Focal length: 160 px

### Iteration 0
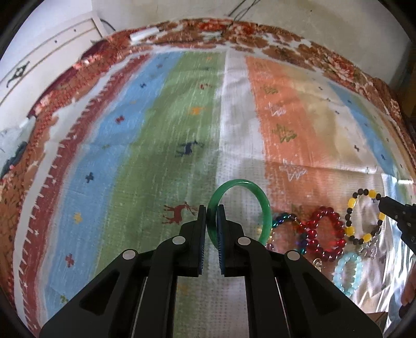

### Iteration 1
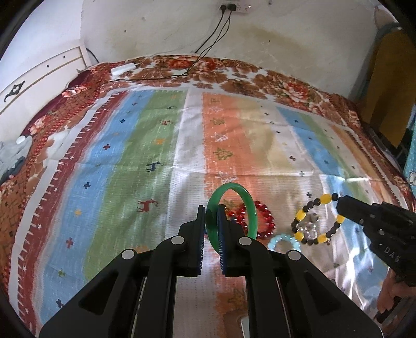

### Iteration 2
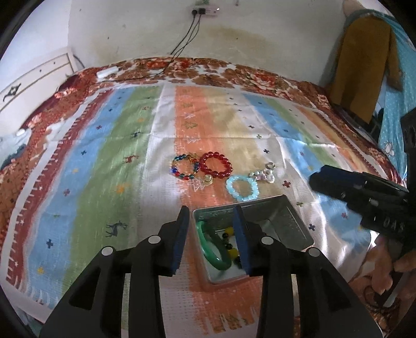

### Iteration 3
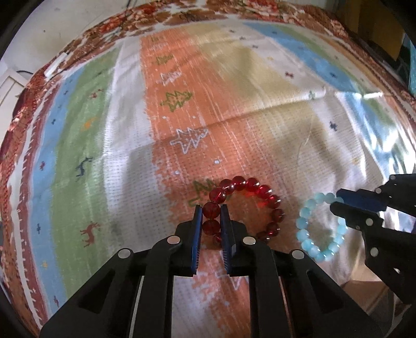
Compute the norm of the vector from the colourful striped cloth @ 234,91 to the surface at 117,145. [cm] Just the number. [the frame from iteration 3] 16.8
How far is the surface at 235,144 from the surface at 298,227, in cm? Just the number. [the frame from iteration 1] 24.3
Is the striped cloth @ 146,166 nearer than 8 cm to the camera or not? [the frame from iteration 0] nope
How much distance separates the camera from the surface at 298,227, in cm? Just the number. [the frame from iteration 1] 25.8
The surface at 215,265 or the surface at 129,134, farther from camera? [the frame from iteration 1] surface at 129,134
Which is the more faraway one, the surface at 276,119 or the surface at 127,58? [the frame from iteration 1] surface at 127,58
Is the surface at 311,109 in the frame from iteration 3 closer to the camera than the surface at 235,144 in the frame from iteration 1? yep
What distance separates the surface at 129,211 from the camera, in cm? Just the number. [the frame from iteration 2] 22.7
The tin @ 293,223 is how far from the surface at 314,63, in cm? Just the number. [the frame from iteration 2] 145.8
